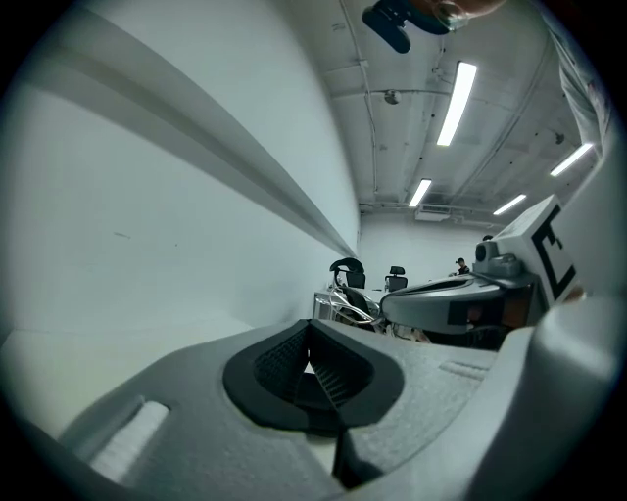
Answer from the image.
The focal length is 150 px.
(1) What depth does the camera see the spot at [227, 264] at?
Solution: 23.1 inches
(2) Checking: how far is the spot at [442, 181] from my camera right now?
Solution: 105.3 inches
(3) Tell me the distance between the camera and the spot at [417, 247].
Solution: 154.4 inches
(4) Camera distance of the spot at [348, 384]?
Solution: 2.6 inches
(5) How far back from the lens is the spot at [323, 174]?
Solution: 46.1 inches
(6) Any idea how far the spot at [323, 174] is from the spot at [399, 125]?
Solution: 72.9 inches
(7) How far from the camera would you say the spot at [313, 326] is?
Solution: 3.9 inches
(8) If I'm looking through this camera, how far away is the spot at [399, 125]?
Solution: 66.2 inches
